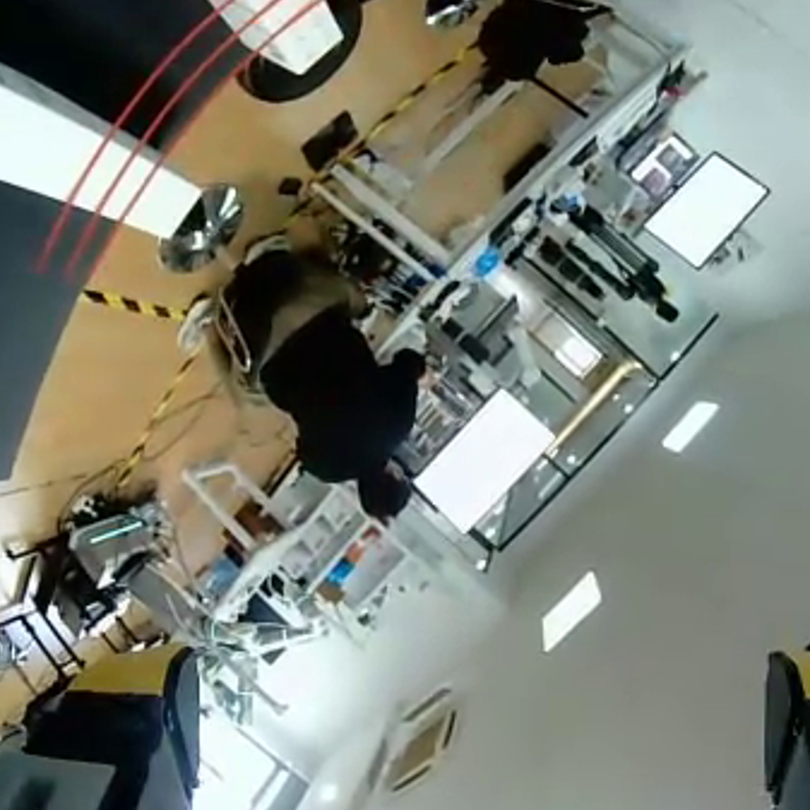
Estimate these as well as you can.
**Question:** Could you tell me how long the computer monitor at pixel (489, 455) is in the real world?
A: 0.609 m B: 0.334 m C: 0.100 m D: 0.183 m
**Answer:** A

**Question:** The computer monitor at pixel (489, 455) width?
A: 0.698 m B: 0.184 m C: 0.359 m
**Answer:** C

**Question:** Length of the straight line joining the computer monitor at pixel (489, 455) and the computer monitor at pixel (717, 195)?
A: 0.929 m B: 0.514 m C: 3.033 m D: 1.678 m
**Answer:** D

